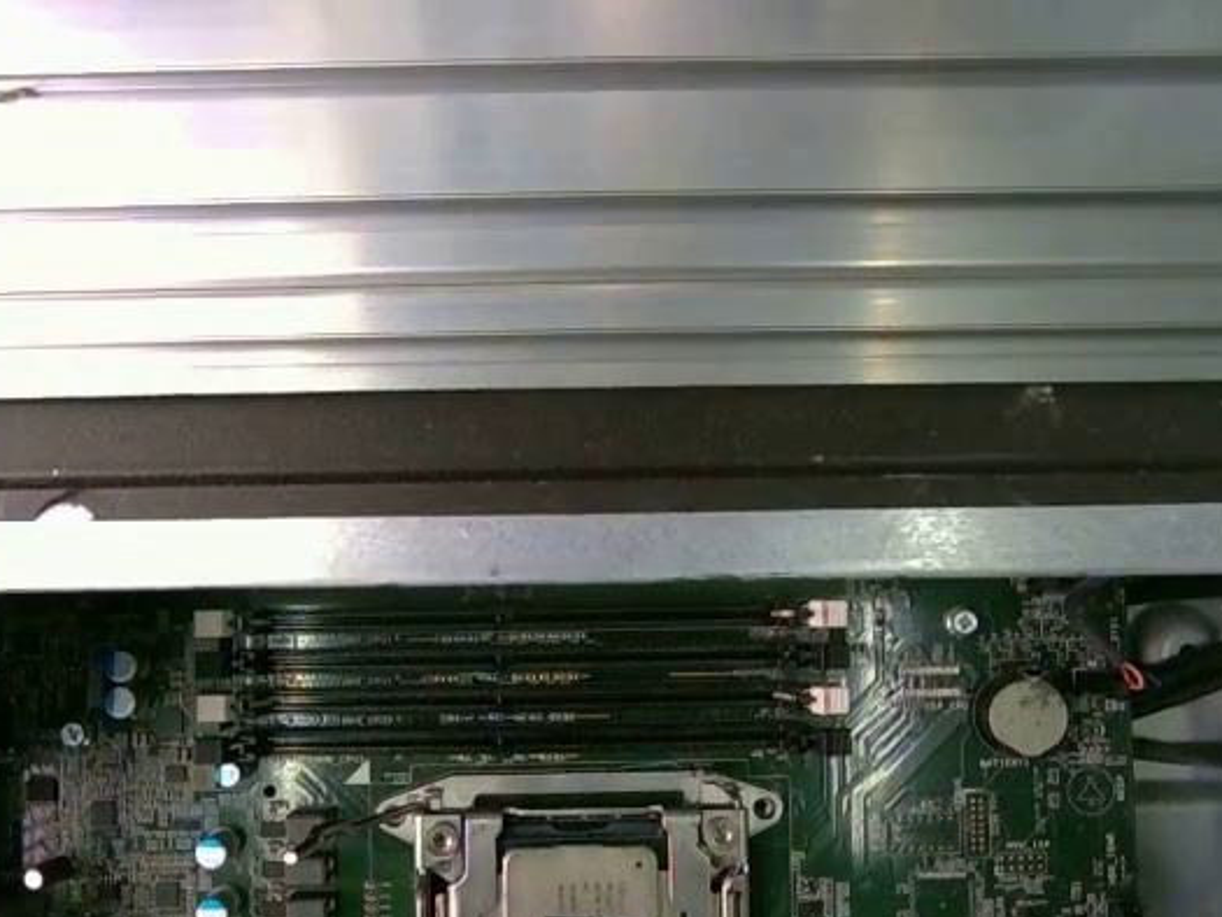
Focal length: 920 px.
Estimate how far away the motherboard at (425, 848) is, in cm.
23.7
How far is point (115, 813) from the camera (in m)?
0.234
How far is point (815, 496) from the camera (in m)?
0.089
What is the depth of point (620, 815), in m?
0.231
